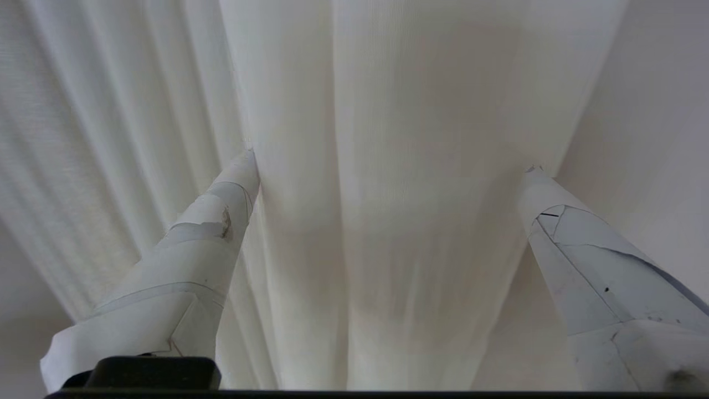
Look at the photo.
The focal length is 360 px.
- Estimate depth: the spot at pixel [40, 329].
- 57.4 cm
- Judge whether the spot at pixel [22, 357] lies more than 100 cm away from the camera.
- no
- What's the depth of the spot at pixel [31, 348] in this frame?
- 58.9 cm
